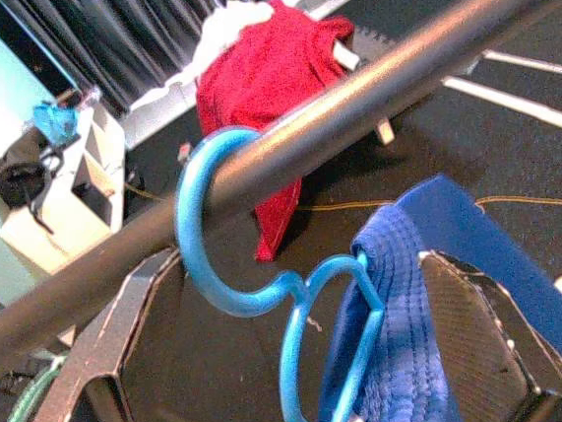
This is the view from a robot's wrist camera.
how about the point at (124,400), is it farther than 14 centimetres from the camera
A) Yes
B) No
B)
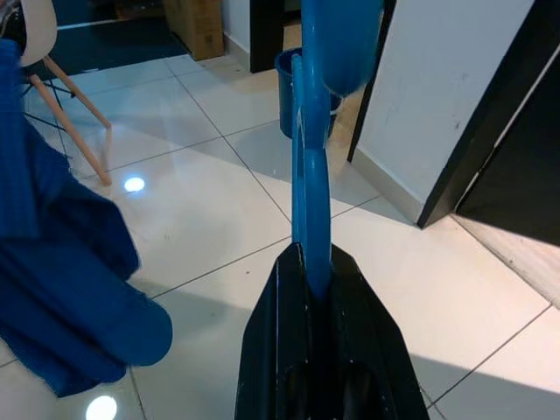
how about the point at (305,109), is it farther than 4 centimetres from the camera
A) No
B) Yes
B)
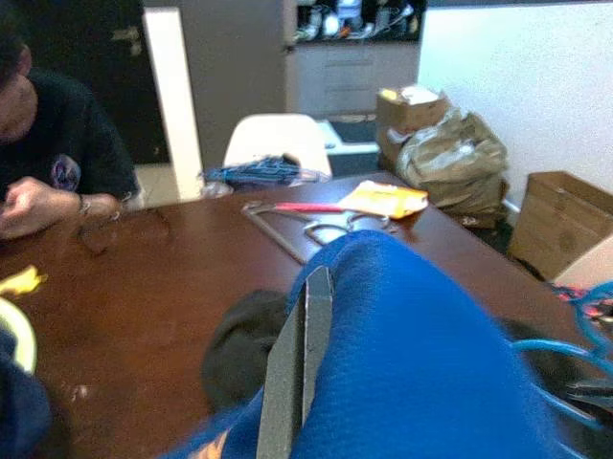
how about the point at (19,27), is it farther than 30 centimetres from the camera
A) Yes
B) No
A)
